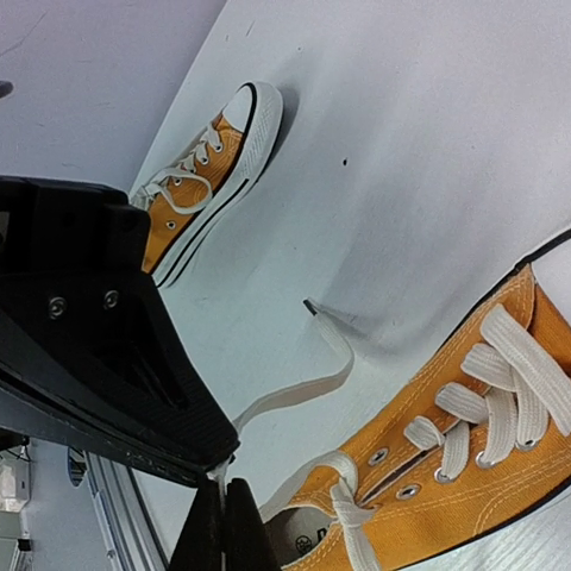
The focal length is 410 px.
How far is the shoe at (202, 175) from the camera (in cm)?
38.2
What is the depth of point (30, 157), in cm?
58.4
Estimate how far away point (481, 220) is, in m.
0.183
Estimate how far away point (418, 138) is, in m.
0.226
